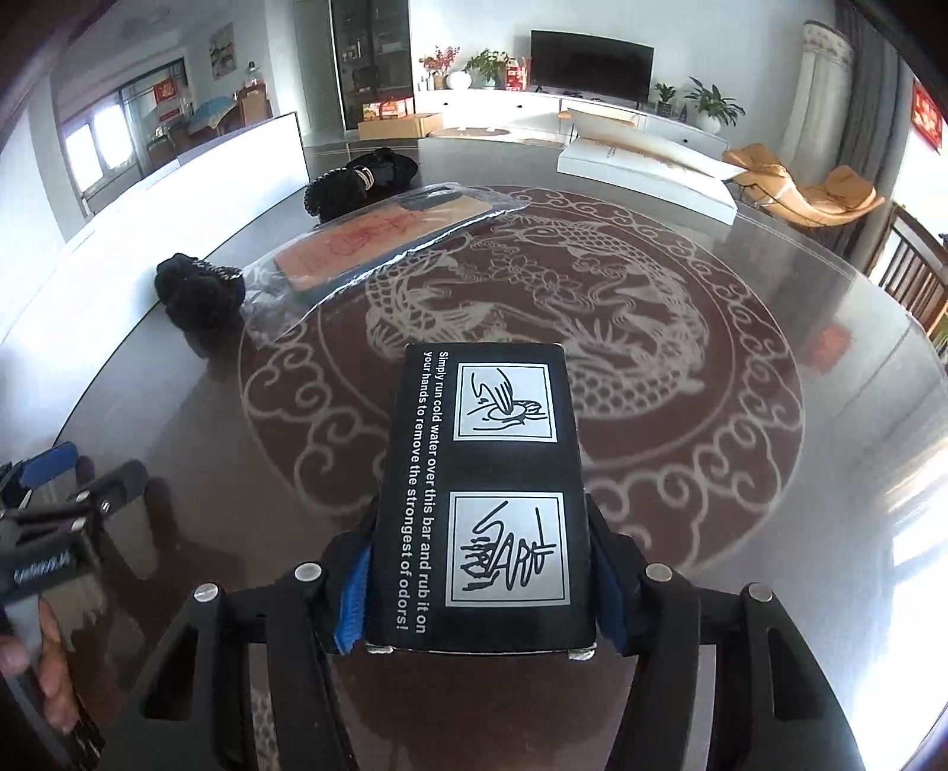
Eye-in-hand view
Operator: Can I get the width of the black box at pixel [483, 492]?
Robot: 0.055 meters
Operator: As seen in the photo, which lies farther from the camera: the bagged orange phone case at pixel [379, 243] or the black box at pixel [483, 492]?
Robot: the bagged orange phone case
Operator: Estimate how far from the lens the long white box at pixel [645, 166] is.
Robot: 0.307 meters
